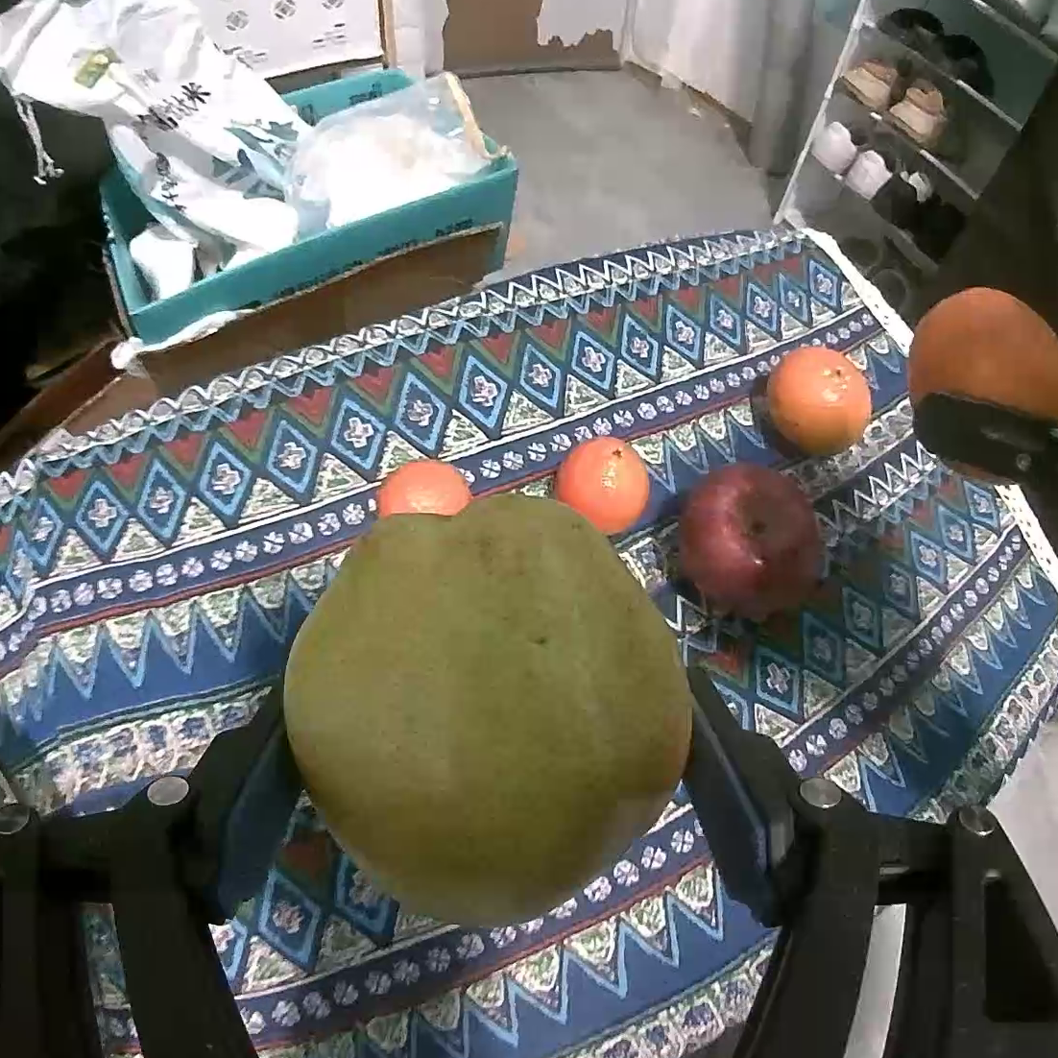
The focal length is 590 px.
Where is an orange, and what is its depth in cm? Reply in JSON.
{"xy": [603, 479], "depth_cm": 26.2}
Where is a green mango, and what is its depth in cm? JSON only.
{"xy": [492, 700], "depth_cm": 7.6}
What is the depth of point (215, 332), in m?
0.406
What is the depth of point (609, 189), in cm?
103.2
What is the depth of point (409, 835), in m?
0.076
